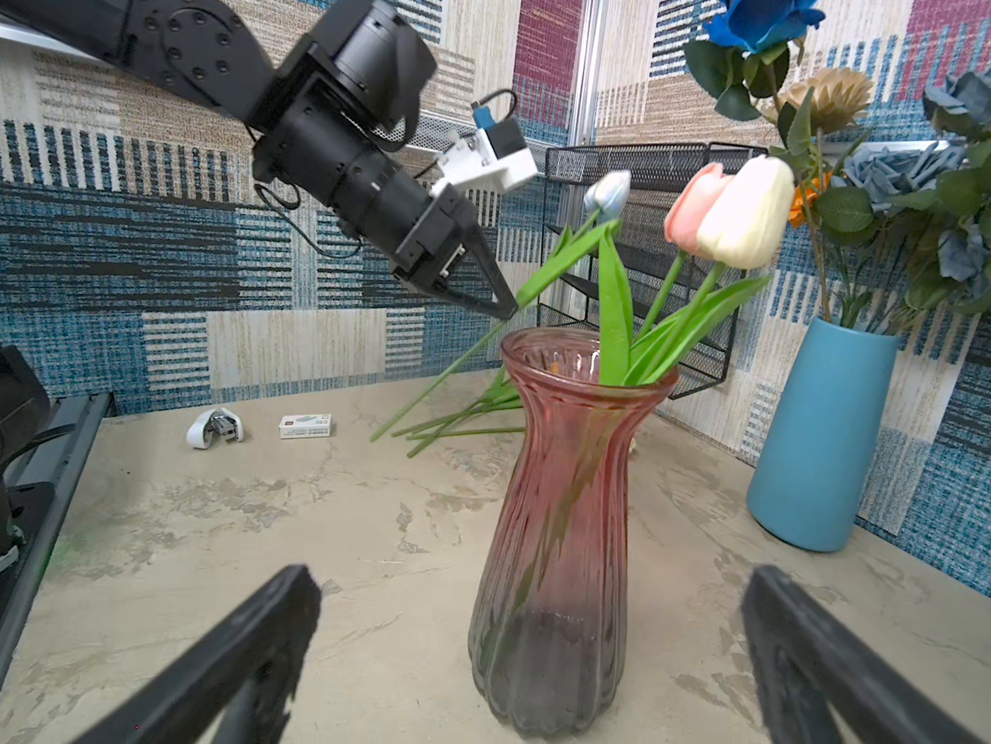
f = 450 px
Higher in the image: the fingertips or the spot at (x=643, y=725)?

the fingertips

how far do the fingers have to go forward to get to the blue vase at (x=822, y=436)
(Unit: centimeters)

28.2cm

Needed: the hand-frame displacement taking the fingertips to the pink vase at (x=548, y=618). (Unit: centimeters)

1.2cm to the right, then 15.8cm down, then 9.9cm forward

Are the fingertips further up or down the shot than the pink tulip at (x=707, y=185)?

down

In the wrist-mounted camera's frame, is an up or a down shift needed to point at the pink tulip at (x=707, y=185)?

up

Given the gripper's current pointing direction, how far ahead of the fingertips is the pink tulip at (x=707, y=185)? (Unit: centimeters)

17.8cm

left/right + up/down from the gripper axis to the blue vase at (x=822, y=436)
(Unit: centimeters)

28.7cm to the right, then 18.4cm down

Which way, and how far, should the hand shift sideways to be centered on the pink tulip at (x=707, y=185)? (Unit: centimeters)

9.5cm to the right

